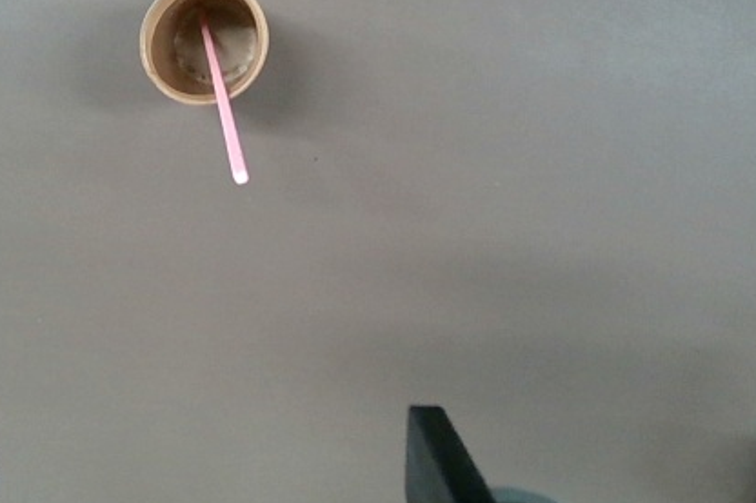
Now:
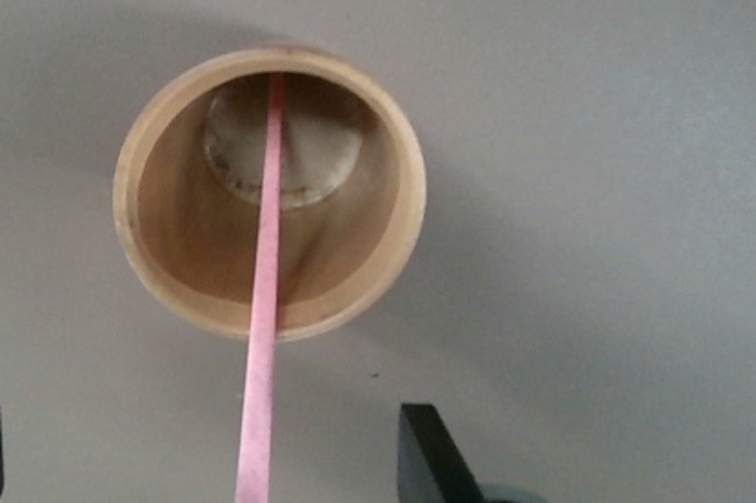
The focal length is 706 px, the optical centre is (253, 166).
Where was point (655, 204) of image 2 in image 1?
[420, 9]
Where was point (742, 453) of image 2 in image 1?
[526, 125]
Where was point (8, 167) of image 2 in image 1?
[81, 118]
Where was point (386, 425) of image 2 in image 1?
[333, 184]
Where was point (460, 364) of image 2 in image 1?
[358, 133]
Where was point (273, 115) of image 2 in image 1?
[203, 28]
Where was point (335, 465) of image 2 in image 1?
[315, 218]
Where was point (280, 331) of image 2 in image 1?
[228, 94]
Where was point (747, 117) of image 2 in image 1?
out of view
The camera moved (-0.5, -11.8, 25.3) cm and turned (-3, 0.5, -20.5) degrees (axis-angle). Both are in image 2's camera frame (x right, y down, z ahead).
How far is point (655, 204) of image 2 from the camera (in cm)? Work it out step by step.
Same point in image 1: (420, 9)
Lens distortion: small
Without the rotation = (420, 9) rotated by (3, -0.5, 20.5) degrees = (467, 39)
Shift in x = 467 - 655 = -188 px
Pixels from centre = 467 - 253 = 214 px
Depth = (focal length * move right - pixels from centre * move ahead) / shift = (706 * (-0.5) - 214 * 25.3) / (-188) = (-353 - 5414.2) / (-188) = -5767.2 / (-188) = 30.7 cm
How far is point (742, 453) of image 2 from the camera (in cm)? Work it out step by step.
Same point in image 1: (526, 125)
Lens distortion: small
Without the rotation = (526, 125) rotated by (3, -0.5, 20.5) degrees = (523, 186)
Shift in y = 186 - 453 = -267 px
Pixels from centre = 186 - 166 = 20 px
Depth = (focal length * move down - pixels from centre * move ahead) / shift = (706 * (-11.8) - 20 * 25.3) / (-267) = (-8330.8 - 506) / (-267) = -8836.8 / (-267) = 33.1 cm
